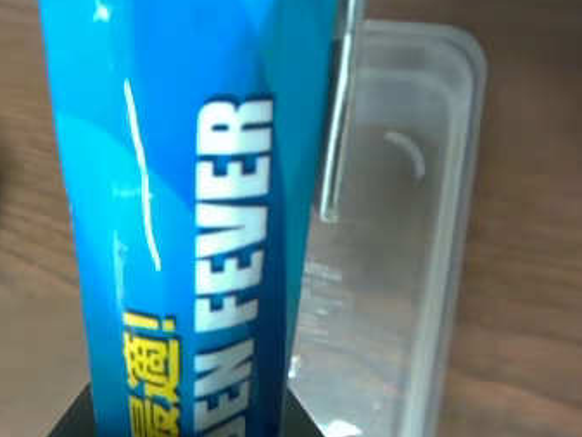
The estimated depth of the surface at (342, 370) from the camera is 320 millimetres.
The distance between the lens and the surface at (339, 221) is 330 millimetres.
Between the surface at (420, 299) and the surface at (337, 410), the distance is 74 millimetres.
Looking at the surface at (562, 327) and the surface at (253, 299), the one further back is the surface at (562, 327).
Along the camera's viewing axis, the surface at (556, 424) is 302 millimetres out.
The camera sees the surface at (337, 410) at a depth of 317 millimetres.
The camera is separated from the surface at (420, 299) by 319 millimetres.
